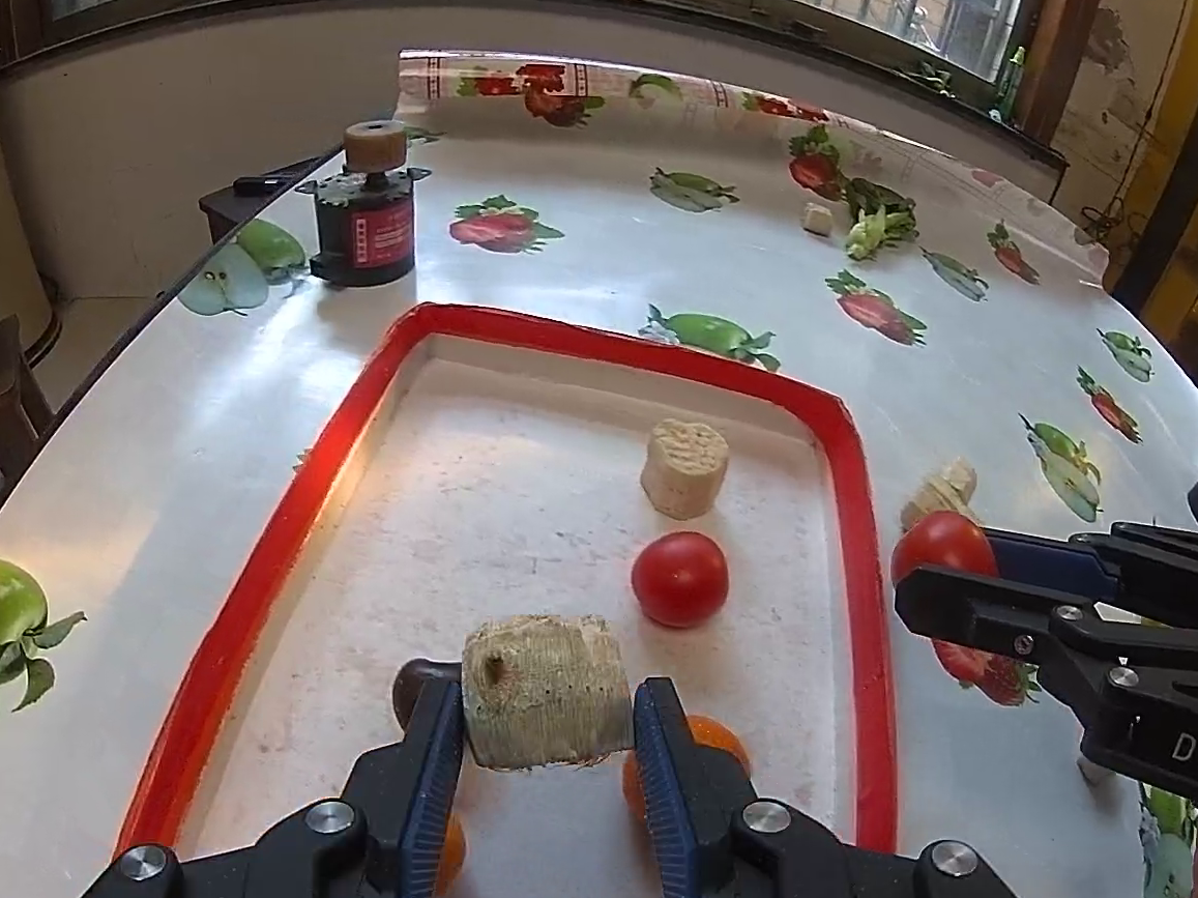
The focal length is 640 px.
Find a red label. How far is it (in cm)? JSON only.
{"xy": [384, 228], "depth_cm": 31.4}
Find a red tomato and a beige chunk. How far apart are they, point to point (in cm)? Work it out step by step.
Red tomato: pixel (678, 578), depth ≈ 20.1 cm
Beige chunk: pixel (546, 691), depth ≈ 11.0 cm
Offset in the image plane ≈ 4.5 cm
Depth offset = 20.1 − 11.0 = 9.1 cm
Total distance = √(offset in the image plane² + depth offset²) = √(4.5² + 9.1²) = 10.2 cm
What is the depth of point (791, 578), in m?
0.237
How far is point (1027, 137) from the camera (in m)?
0.897
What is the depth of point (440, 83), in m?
0.433
